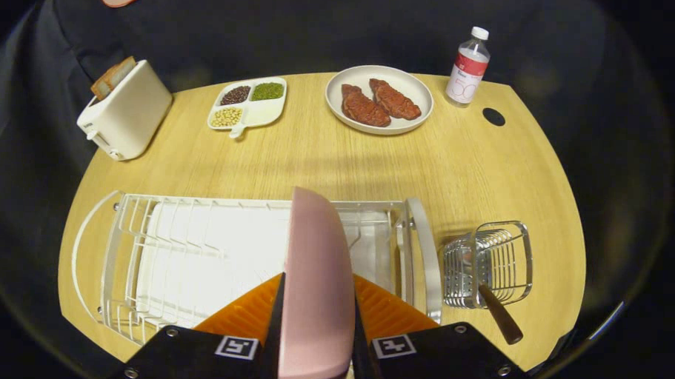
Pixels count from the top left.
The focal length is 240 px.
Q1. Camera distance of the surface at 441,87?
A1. In camera coordinates, the surface at 441,87 has a depth of 42.6 cm.

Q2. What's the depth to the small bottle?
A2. The small bottle appears at a camera distance of 31.1 cm.

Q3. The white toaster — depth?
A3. The range from the camera to the white toaster is 28.2 cm.

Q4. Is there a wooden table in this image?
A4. Yes.

